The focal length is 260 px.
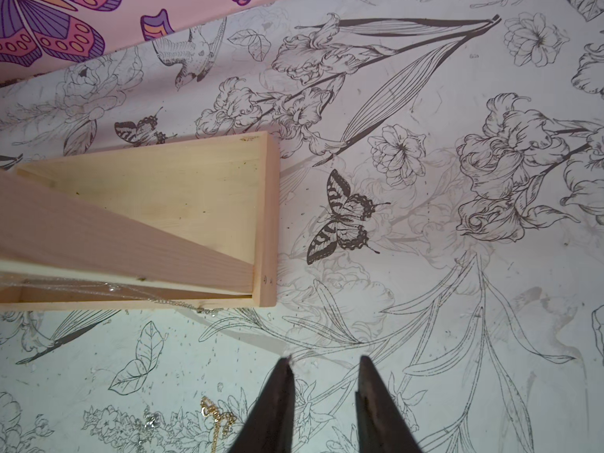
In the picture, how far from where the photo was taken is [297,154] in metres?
0.28

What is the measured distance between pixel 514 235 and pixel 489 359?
9.7 centimetres

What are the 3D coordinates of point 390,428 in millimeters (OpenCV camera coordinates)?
(21, 45, 62)

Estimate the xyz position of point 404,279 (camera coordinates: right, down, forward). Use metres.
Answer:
(0.090, 0.043, 0.223)

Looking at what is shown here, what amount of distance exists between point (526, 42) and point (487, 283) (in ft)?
0.78

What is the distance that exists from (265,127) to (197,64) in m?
0.14

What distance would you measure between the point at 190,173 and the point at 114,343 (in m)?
0.18

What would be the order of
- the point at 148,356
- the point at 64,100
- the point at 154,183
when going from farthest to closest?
1. the point at 64,100
2. the point at 154,183
3. the point at 148,356

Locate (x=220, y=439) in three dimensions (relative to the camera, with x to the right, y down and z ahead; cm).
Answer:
(-6.7, 16.7, 22.9)

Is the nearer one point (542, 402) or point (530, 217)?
point (542, 402)

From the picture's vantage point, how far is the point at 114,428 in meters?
0.25

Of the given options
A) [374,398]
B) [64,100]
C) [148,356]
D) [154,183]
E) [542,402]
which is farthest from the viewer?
[64,100]

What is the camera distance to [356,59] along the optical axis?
0.29m

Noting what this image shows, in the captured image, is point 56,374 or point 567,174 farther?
point 56,374

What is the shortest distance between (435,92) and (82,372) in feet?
1.44

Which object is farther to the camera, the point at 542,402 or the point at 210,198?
the point at 210,198

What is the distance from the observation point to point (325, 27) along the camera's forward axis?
317 millimetres

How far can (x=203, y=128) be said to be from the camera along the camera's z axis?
0.32m

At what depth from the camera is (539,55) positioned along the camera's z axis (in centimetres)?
24.3

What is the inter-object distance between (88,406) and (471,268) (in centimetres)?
36.9

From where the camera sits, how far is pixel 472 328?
0.659ft

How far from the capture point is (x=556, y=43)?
241mm

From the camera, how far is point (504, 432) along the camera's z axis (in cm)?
18.0
